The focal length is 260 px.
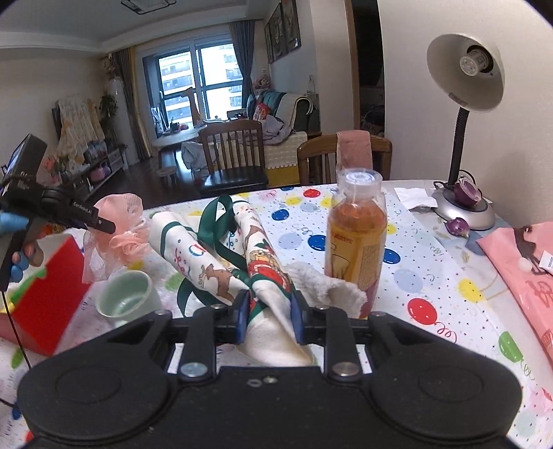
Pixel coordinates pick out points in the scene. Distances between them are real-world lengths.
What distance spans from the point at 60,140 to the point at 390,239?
3.742 meters

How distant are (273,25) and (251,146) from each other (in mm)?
2317

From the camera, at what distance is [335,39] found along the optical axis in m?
1.536

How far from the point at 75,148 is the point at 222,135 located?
8.484 ft

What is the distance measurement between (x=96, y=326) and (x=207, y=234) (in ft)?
1.009

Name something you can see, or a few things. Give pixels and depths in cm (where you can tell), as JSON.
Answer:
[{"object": "desk lamp", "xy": [459, 139], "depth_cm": 43.8}, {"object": "white cloth tote bag", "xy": [241, 252], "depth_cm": 18.0}, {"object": "pink packet", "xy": [518, 276]}, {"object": "white fluffy cloth", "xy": [328, 286], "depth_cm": 24.5}, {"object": "red box", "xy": [44, 296]}, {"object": "pouf", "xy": [121, 225], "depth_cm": 34.7}]

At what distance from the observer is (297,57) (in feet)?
6.787

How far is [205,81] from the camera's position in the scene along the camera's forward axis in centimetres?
416.7

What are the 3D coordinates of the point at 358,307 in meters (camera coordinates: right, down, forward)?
(0.085, 0.069, 0.234)

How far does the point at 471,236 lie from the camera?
0.407 meters

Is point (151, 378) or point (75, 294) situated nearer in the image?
point (151, 378)

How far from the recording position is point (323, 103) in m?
1.838

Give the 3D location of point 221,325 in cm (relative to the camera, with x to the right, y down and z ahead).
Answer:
(-2.0, 3.5, 9.7)

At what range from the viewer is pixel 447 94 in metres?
0.312

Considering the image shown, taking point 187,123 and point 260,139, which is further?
point 187,123

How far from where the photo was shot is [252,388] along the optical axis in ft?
0.182

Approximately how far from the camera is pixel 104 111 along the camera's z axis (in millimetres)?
3355

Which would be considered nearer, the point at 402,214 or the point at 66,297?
the point at 66,297
